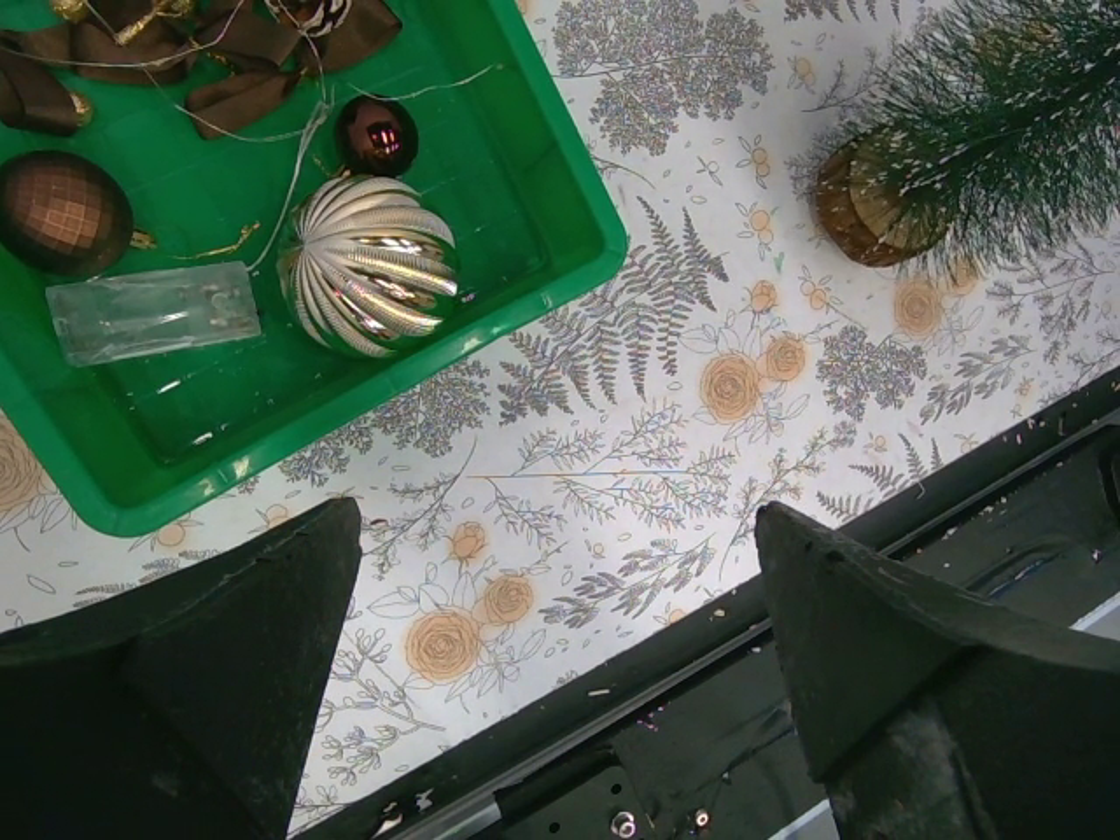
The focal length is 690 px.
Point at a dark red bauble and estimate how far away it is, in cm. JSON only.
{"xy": [375, 130], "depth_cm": 29.8}
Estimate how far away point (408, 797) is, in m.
0.366
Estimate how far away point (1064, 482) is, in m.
0.489
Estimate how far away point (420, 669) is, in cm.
35.6
